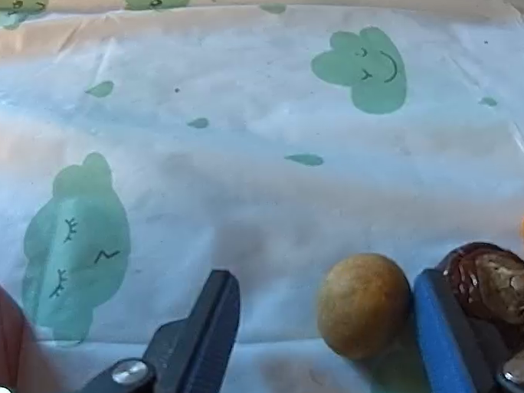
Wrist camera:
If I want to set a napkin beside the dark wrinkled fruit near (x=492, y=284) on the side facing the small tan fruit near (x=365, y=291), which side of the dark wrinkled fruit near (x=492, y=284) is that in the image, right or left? Left
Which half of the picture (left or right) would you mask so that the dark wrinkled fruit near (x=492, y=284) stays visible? Left
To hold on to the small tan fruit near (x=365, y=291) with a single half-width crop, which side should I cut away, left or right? Left
